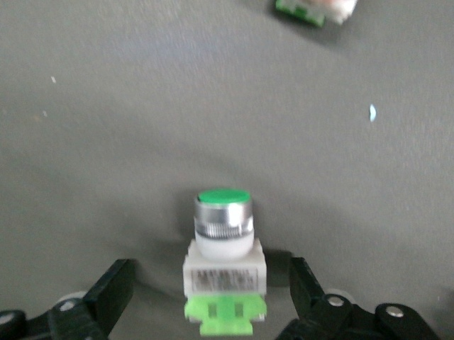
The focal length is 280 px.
side offset from the jaws to the green button seen at column 218, row 196 = right 0.5 cm
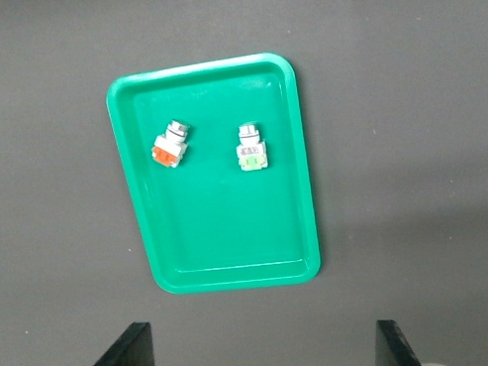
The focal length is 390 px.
side offset from the jaws to the green tray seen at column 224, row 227 = left 9.2 cm
